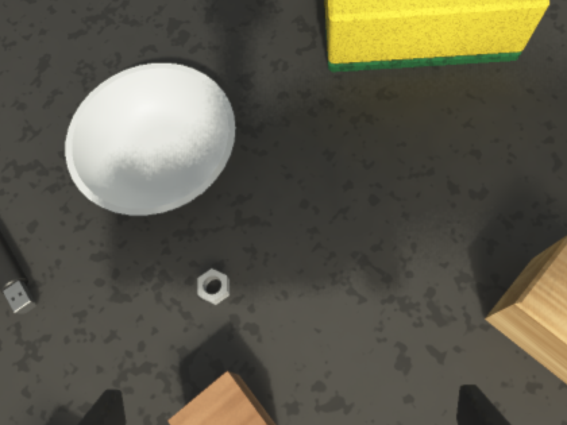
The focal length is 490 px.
Estimate the real-world distance between the bowl @ (150,139) and the nut @ (207,279). [centimetres] Just the number.
7.9

Can you tell how far the plug @ (3,266) is from the camera? [centimetres] Just the number.
22.0

Q: distance between the sponge @ (429,12) and the plug @ (3,266)? [centimetres] Just the number.
22.1

